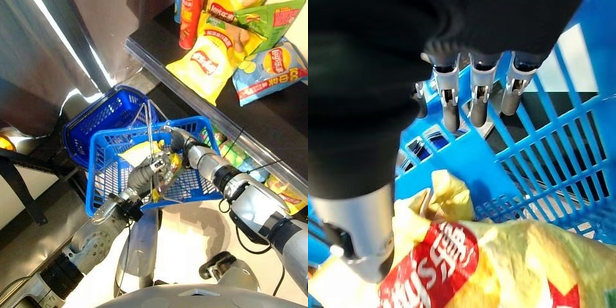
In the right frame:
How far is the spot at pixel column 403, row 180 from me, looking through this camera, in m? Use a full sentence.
The estimated depth of the spot at pixel column 403, row 180 from the camera is 0.238 metres.
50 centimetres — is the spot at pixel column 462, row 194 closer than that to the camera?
Yes.
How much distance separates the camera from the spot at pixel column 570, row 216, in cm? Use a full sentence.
In camera coordinates, the spot at pixel column 570, row 216 has a depth of 28.3 centimetres.
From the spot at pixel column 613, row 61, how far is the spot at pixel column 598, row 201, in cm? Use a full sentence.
Going straight from the spot at pixel column 613, row 61 to the spot at pixel column 598, row 201 covers 18.7 centimetres.
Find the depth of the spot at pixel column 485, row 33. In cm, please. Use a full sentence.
The spot at pixel column 485, row 33 has a depth from the camera of 6.8 centimetres.
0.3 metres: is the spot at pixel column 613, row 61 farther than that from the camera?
No.
